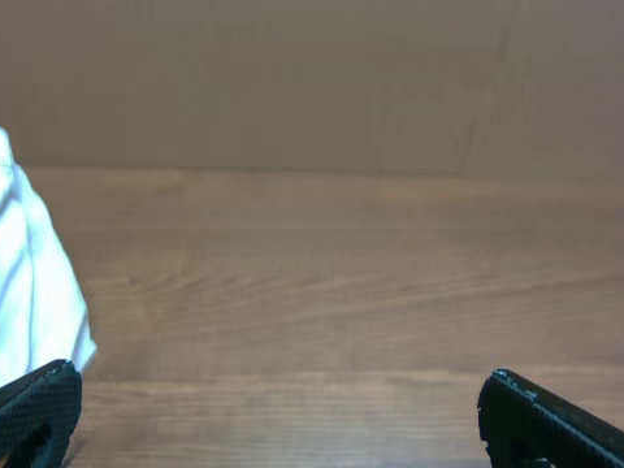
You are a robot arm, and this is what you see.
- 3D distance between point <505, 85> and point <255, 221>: 41.0 cm.
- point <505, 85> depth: 61.5 cm.
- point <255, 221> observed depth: 49.9 cm.
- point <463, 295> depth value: 42.5 cm.
